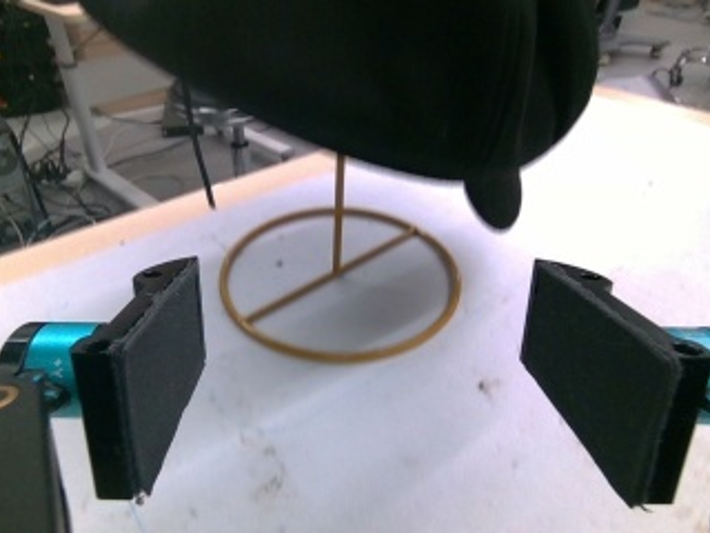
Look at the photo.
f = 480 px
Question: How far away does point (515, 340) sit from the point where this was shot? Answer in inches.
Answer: ~11.3 inches

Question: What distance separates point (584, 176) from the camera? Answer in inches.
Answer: ~18.0 inches

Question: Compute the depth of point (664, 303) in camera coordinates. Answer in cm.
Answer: ~32.2 centimeters

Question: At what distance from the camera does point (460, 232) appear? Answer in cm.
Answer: ~37.7 centimeters

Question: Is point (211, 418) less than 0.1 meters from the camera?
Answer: no

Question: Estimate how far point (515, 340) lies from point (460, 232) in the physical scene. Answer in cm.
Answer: ~11.4 centimeters

